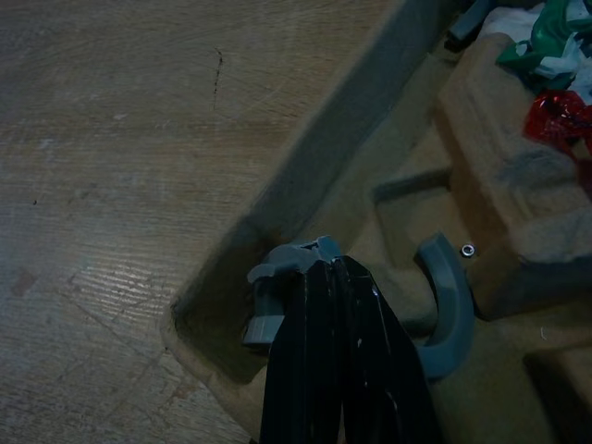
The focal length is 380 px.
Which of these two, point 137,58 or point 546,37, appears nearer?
point 546,37

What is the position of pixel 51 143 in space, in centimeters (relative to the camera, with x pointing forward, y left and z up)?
(26.7, 18.1, 5.5)

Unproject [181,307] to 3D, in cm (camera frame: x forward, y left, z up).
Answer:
(12.3, 3.9, -2.8)

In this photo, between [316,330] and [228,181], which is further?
[228,181]

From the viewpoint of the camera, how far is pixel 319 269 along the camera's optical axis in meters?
0.09

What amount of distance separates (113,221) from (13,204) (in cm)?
9.1

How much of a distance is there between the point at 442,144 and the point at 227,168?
0.11 metres

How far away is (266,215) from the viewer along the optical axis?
149mm

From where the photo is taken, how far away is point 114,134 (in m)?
0.25

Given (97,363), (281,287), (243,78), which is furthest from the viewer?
(243,78)

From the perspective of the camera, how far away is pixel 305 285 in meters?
0.09

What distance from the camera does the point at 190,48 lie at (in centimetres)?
27.2

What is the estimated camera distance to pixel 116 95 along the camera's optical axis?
0.27 m

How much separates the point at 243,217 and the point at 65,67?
0.917ft

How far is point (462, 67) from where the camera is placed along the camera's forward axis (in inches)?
6.59

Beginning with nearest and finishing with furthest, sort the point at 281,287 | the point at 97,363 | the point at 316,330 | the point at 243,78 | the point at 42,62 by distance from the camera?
the point at 316,330 → the point at 281,287 → the point at 97,363 → the point at 243,78 → the point at 42,62

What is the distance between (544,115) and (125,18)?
12.95 inches

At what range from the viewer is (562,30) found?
14.5 cm

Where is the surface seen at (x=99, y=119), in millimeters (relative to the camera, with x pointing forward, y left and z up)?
(264, 144, 72)

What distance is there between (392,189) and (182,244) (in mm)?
109

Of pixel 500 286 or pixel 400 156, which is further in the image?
pixel 400 156

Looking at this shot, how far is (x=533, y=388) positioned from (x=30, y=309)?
9.35 inches

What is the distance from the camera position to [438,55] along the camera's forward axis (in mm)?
197
